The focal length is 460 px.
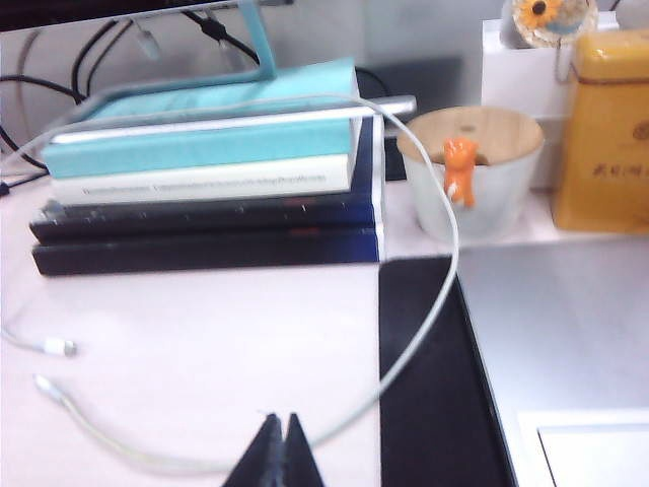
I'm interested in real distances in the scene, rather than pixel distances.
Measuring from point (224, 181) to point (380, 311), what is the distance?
16.5 cm

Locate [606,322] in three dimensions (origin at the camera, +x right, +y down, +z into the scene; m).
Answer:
(0.161, 0.047, 0.270)

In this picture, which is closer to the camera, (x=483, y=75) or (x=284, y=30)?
(x=483, y=75)

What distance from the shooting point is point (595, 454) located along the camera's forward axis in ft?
0.675

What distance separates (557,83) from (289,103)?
21.8 cm

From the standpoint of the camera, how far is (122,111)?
444 millimetres

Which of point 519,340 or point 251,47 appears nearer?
point 519,340

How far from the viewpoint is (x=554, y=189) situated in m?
0.382

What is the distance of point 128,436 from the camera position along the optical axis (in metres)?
0.260

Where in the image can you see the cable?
[440,302]

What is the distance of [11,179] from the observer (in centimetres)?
60.2

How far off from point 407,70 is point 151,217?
1.113ft

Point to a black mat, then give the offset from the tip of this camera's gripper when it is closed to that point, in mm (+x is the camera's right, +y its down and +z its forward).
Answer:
(436, 407), offset (66, 52, 155)

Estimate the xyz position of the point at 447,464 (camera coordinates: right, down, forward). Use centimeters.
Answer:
(5.7, 10.7, 22.4)

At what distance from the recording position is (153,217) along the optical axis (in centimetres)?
37.5

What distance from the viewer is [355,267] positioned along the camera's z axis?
0.362 metres

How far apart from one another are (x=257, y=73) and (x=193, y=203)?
0.557 feet

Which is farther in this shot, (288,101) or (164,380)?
(288,101)

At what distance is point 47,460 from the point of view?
0.253m
